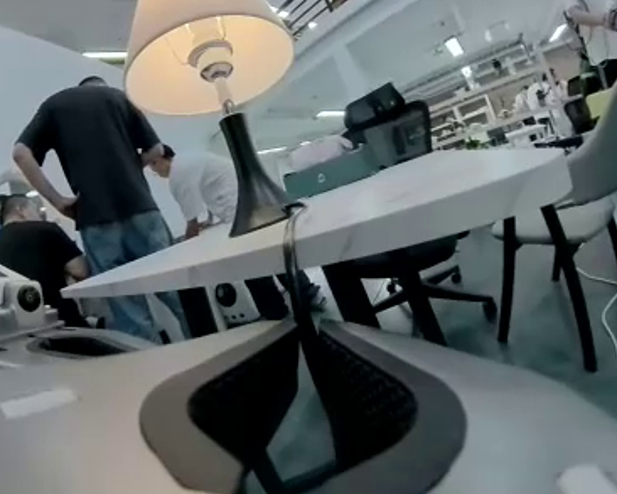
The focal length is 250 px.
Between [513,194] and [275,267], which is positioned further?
[275,267]

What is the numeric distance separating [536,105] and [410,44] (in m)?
2.105

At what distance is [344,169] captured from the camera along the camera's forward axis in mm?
586

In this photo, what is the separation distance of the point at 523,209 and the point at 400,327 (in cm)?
121.4

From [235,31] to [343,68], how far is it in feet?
10.549

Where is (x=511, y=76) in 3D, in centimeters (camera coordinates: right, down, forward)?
(201.8, -157.8, 172.2)

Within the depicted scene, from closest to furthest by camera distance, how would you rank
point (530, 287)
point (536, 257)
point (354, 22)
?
point (530, 287)
point (536, 257)
point (354, 22)

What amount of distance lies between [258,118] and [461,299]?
4.609m

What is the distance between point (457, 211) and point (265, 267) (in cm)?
9.4

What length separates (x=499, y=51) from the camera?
6.026 ft

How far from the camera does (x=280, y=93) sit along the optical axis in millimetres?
3653

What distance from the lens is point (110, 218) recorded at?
0.849 metres

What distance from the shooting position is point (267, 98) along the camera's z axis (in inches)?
145.64

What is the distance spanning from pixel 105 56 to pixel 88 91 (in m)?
5.952

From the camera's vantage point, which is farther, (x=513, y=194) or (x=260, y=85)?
(x=260, y=85)

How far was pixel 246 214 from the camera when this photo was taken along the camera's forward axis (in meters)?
0.265

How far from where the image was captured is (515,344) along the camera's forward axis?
758 mm

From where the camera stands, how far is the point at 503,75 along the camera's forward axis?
1.855 m

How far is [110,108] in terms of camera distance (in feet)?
2.660

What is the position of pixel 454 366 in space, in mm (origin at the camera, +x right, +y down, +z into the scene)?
(43, 38, 70)

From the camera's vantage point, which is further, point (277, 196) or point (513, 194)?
point (277, 196)

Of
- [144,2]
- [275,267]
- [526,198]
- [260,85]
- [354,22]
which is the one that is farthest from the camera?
[354,22]

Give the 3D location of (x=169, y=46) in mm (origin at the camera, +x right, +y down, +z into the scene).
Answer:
(-175, -235, 228)
